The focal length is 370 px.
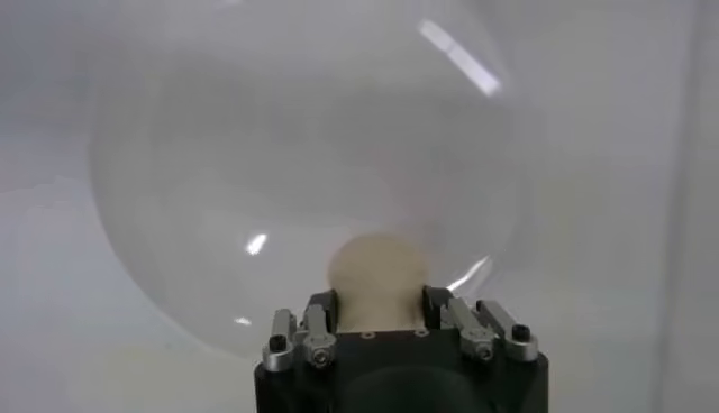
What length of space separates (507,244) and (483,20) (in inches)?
7.57

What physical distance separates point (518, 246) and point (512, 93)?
0.133 m

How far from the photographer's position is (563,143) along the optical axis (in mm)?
332

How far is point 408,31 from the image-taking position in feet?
0.942

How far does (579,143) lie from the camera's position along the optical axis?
0.336m

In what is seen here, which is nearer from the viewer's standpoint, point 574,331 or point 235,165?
point 235,165

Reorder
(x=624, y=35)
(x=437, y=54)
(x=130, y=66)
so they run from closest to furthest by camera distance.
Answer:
(x=130, y=66) → (x=437, y=54) → (x=624, y=35)

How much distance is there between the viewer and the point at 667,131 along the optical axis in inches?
13.86

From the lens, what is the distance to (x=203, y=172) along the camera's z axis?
0.272 metres

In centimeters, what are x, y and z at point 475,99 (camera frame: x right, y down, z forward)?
(9.3, -9.4, 30.3)

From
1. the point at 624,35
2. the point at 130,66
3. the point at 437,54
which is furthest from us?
the point at 624,35

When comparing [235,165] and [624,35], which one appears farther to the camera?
[624,35]

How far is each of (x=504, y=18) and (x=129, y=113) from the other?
12.17 inches

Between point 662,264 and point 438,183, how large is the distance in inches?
9.78

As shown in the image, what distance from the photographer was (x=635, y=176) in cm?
34.8

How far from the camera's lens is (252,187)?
0.916ft

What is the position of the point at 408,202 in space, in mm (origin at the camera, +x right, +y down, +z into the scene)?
(37, -9, 303)

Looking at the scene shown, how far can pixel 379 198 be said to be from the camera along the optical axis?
298mm

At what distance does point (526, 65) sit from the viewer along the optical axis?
0.322 metres

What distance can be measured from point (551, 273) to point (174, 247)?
319 millimetres

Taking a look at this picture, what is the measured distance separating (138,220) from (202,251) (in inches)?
1.96

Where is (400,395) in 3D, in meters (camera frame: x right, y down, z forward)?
(0.013, 0.063, 0.127)

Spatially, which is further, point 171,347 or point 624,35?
point 624,35
